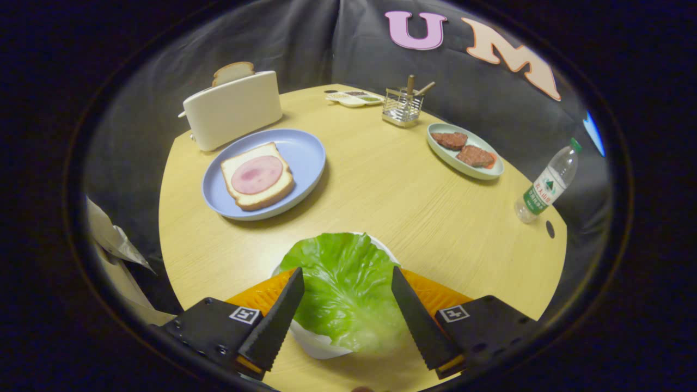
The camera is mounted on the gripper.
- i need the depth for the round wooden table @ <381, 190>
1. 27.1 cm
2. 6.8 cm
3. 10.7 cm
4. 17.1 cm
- 1
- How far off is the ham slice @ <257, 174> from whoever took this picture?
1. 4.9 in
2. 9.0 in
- 2
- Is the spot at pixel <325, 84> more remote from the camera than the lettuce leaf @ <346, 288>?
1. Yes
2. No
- 1
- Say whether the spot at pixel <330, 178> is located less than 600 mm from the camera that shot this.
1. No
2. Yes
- 2
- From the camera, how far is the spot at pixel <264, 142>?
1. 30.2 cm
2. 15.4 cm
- 1
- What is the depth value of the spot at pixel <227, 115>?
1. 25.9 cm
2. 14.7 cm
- 1
